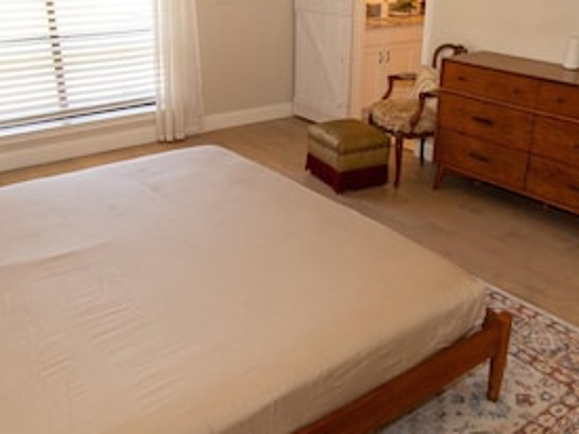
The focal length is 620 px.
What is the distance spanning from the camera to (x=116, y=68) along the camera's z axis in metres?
5.02

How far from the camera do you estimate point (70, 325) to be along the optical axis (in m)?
1.84

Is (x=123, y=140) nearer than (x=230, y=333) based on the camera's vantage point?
No

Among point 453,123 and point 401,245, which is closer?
point 401,245

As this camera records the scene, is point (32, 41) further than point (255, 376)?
Yes

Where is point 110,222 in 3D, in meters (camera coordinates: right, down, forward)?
(-0.69, 0.02, 2.47)

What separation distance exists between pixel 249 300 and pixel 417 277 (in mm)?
577

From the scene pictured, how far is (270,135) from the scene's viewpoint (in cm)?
543

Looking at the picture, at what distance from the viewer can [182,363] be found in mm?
1680

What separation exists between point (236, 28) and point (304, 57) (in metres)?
0.69

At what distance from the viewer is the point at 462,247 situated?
3.48 metres

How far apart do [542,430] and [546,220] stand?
1.91m

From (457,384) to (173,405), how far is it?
1.30 metres

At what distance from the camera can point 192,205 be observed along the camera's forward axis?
2.58m

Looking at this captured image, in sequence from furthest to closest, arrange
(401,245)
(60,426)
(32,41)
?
(32,41) > (401,245) > (60,426)

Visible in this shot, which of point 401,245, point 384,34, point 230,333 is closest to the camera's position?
point 230,333

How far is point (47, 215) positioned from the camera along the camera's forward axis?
2.53m

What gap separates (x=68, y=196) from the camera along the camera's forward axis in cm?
270

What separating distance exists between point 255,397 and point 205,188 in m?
1.31

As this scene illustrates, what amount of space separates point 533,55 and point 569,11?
36 cm

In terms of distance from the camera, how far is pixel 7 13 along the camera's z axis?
440cm

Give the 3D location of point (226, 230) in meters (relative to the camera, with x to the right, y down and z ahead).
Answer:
(-0.23, 0.05, 2.37)

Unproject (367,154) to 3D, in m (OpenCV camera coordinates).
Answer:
(0.54, -0.43, 4.15)
